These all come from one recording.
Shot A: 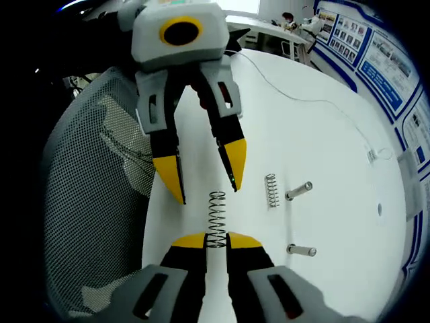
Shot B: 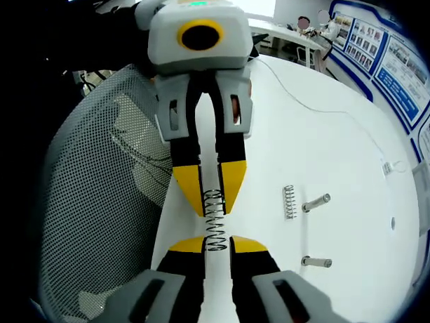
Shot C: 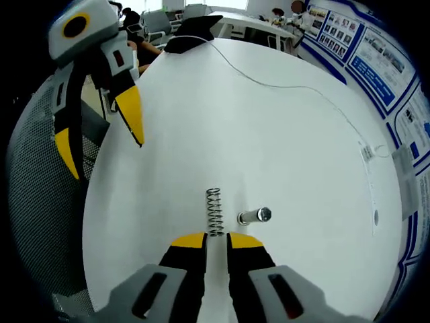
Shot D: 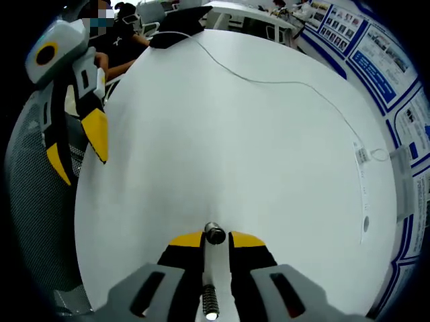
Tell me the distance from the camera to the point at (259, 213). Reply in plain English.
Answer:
Seen from the camera, the point at (259, 213) lies at a depth of 0.167 m.
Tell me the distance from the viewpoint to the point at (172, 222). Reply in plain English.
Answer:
The camera sees the point at (172, 222) at a depth of 0.152 m.
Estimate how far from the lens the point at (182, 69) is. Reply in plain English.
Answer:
The point at (182, 69) lies at roughly 0.245 m from the camera.
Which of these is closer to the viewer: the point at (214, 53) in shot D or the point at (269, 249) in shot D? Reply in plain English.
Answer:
Of the point at (214, 53) in shot D and the point at (269, 249) in shot D, nearest the camera position is the point at (269, 249) in shot D.
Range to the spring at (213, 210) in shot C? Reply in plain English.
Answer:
The distance between the lens and the spring at (213, 210) in shot C is 0.152 m.
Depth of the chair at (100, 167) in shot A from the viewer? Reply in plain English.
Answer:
The range from the camera to the chair at (100, 167) in shot A is 0.150 m.
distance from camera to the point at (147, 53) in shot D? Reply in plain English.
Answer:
The estimated depth of the point at (147, 53) in shot D from the camera is 0.270 m.
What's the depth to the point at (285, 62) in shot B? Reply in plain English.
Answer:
The image puts the point at (285, 62) in shot B at a depth of 0.500 m.
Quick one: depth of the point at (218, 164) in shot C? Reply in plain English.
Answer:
From the lens, the point at (218, 164) in shot C is about 0.177 m away.
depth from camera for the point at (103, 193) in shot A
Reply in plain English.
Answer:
The camera is separated from the point at (103, 193) in shot A by 0.151 m.
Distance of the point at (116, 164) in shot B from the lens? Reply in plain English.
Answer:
The range from the camera to the point at (116, 164) in shot B is 0.170 m.
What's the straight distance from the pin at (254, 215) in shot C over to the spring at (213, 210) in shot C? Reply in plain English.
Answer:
The straight-line distance between the pin at (254, 215) in shot C and the spring at (213, 210) in shot C is 0.060 m.
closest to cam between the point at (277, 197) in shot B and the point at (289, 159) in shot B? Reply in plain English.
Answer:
Comparing the point at (277, 197) in shot B and the point at (289, 159) in shot B, the smaller distance from the camera belongs to the point at (277, 197) in shot B.
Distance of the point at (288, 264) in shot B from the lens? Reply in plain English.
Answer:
As far as I can tell, the point at (288, 264) in shot B is 0.157 m from the camera.
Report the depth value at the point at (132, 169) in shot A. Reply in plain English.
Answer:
The distance between the lens and the point at (132, 169) in shot A is 0.202 m.
